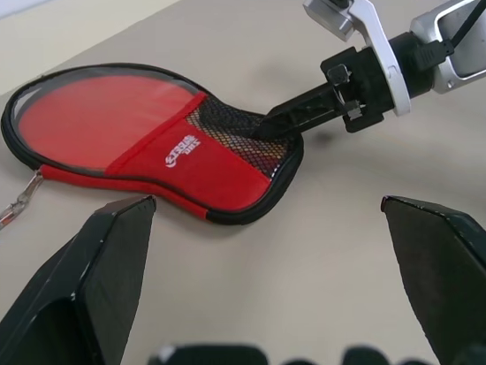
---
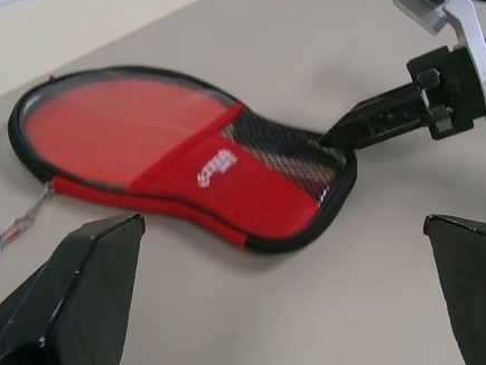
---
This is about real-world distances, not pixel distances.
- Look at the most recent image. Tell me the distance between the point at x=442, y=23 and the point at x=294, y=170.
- 13.6 cm
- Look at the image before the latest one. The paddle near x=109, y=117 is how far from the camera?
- 32.3 cm
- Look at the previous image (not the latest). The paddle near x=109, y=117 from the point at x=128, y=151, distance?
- 6.2 cm
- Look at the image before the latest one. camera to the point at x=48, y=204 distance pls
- 26.6 cm
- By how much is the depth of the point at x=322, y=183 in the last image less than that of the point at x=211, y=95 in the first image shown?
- 5.8 cm
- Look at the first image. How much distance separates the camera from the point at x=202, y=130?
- 29.6 cm
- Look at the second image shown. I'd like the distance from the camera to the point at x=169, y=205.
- 28.3 cm
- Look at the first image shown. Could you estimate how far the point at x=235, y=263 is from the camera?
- 23.7 cm
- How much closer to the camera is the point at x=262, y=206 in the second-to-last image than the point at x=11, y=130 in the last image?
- 8.8 cm
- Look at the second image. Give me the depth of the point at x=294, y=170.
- 30.1 cm
